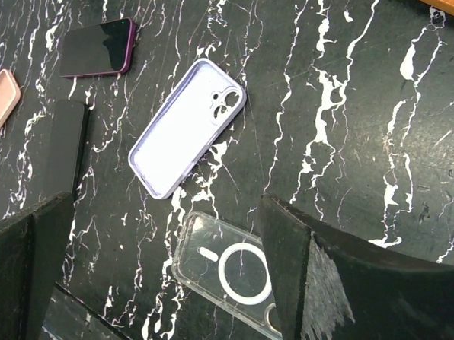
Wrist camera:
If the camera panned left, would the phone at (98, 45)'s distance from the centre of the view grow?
No
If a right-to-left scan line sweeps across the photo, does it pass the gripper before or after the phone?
Before
